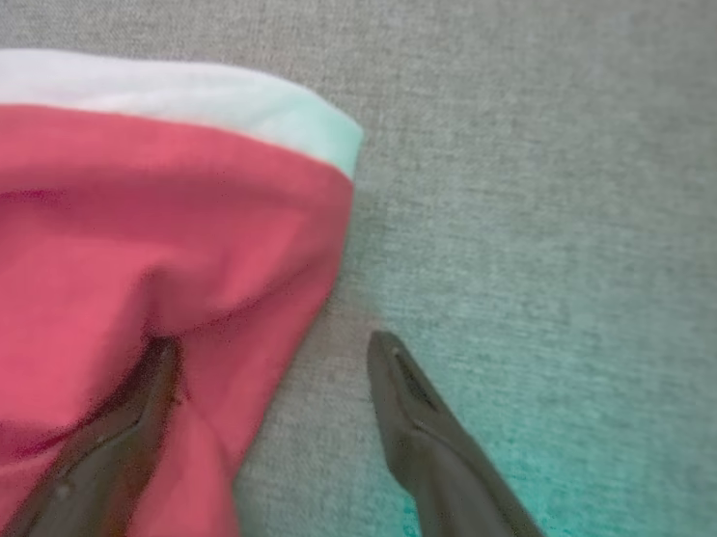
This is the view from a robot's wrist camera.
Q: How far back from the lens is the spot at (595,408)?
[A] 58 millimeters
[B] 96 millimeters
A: B
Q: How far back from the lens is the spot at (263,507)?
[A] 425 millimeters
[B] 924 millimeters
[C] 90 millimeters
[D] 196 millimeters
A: C
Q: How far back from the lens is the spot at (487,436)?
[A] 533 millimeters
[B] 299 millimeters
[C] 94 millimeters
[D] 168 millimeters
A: C
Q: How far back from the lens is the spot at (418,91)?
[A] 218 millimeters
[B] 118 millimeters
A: B
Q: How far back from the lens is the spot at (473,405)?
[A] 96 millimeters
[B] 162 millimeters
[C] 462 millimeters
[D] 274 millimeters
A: A
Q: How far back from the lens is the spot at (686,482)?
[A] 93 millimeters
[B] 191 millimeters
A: A
